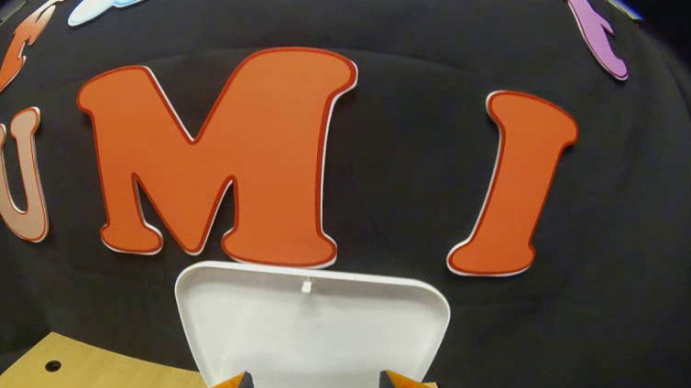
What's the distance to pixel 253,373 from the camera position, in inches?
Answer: I'd say 7.1 in.
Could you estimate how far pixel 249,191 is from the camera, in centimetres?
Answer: 32.4 cm from the camera.
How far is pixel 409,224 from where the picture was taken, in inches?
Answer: It's about 14.1 in away.
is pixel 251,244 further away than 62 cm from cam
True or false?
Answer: false
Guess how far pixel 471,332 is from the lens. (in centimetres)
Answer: Its depth is about 42.5 cm.
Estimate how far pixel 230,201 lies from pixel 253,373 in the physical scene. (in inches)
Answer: It's about 8.6 in.
